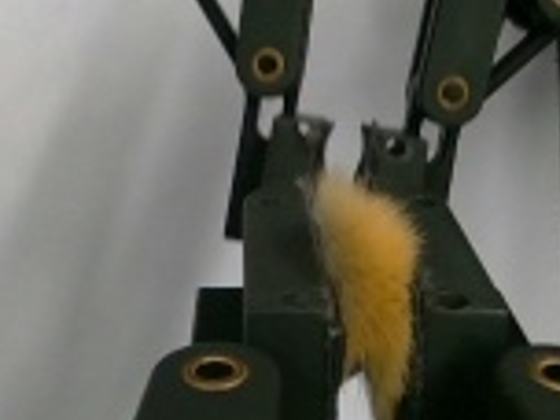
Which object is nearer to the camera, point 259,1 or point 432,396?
point 432,396

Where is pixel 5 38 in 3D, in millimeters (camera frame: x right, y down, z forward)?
(-106, -66, 307)

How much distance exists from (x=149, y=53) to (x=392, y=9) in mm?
105

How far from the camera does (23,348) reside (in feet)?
0.79

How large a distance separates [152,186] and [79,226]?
29 mm

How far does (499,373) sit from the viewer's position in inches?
2.78

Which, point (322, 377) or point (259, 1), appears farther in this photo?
point (259, 1)

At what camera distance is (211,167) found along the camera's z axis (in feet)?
0.94

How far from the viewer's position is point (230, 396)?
6.7 cm

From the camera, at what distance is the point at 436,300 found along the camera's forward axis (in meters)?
0.08

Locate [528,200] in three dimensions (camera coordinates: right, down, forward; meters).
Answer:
(0.091, -0.003, 0.293)

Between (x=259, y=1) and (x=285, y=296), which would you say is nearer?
(x=285, y=296)

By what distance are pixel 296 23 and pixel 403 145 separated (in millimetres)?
26

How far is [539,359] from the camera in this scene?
0.07m

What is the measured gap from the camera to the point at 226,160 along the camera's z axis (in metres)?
0.29

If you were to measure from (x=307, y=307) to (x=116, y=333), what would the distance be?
179 mm

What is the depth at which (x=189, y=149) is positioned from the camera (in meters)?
0.29

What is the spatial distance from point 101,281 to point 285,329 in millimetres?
188

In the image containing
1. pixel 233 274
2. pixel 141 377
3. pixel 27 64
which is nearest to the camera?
pixel 141 377

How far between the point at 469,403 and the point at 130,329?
18.3 cm

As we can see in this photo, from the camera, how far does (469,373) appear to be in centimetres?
7.8

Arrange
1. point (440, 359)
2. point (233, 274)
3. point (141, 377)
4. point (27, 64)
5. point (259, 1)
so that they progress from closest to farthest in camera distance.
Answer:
1. point (440, 359)
2. point (259, 1)
3. point (141, 377)
4. point (233, 274)
5. point (27, 64)

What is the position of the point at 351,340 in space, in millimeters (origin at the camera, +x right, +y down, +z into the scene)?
(8, 14, 86)
